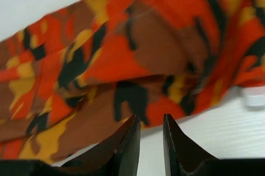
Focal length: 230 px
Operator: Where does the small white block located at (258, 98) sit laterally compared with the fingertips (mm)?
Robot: Should be 111 millimetres right.
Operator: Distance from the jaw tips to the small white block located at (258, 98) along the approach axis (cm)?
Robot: Approximately 7.0 centimetres.
